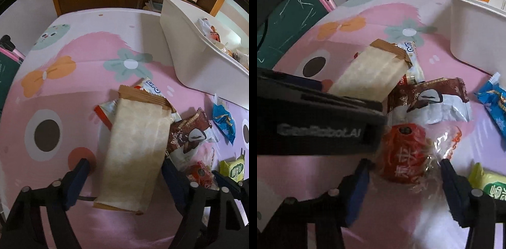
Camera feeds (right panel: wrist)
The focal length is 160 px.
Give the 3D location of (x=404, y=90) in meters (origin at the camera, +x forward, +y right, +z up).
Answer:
(0.150, 0.022, 0.033)

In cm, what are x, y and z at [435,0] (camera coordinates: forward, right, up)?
(23.8, 10.2, 26.2)

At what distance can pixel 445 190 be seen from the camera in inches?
3.65

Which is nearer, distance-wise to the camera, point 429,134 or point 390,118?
point 429,134

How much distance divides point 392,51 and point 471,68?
9.7 cm

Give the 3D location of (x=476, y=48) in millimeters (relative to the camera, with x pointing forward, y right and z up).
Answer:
(128, 96, 80)

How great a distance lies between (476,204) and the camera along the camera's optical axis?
0.208 ft

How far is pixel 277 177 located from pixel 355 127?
159mm

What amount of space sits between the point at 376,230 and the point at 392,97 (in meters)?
0.126

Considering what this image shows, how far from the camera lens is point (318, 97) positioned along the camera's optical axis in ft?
0.225

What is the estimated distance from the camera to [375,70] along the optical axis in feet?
0.477

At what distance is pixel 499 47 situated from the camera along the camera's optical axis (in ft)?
0.343

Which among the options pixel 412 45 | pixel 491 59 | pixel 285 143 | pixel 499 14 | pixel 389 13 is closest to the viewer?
pixel 285 143

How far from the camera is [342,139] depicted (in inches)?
2.69

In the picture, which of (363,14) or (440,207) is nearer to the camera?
(440,207)

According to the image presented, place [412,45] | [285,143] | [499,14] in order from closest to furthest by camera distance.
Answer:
[285,143] → [499,14] → [412,45]

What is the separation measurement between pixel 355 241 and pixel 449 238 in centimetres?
8.4

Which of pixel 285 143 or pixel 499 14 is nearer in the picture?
pixel 285 143

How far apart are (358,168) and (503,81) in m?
0.153

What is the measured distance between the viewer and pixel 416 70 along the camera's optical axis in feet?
0.503

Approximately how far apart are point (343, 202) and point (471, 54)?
0.179 meters

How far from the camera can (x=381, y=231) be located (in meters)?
0.114

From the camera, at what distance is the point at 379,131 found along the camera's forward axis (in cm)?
7.8
